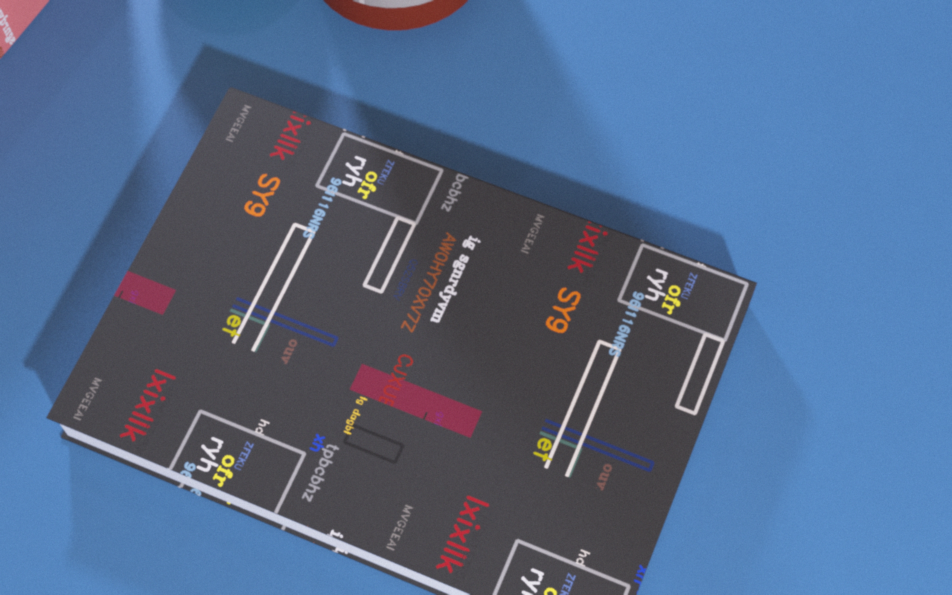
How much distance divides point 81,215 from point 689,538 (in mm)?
236

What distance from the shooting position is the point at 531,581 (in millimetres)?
503

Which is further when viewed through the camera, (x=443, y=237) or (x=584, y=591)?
(x=443, y=237)

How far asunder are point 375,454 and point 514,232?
8.9 centimetres

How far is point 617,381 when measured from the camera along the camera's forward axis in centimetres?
52.8

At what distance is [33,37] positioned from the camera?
60.5 centimetres

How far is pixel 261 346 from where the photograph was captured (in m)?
0.53

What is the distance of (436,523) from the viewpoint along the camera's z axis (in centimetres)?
51.0

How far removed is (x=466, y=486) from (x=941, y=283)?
0.18 metres

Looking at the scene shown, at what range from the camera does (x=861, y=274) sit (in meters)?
0.56

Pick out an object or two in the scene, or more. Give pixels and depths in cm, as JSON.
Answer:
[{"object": "book", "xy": [406, 362], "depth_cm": 53.2}]

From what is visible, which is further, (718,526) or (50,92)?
(50,92)

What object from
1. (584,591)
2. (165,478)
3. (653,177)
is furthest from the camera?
(653,177)

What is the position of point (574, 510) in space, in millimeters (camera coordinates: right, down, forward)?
(30, 66, 512)

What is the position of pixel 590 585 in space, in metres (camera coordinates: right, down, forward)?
(0.035, 0.087, 0.502)

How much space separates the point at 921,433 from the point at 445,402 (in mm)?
157

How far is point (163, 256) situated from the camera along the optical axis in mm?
547

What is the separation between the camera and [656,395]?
526 mm
